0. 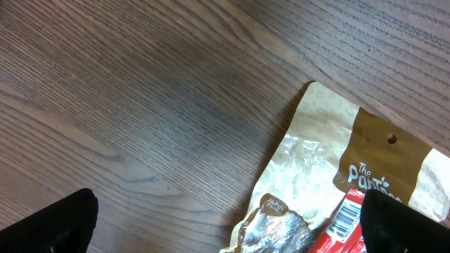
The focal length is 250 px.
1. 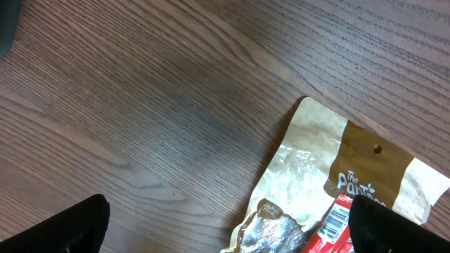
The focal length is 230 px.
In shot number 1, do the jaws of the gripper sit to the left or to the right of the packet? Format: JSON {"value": "left"}
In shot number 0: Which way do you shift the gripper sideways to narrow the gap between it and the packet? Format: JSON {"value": "right"}
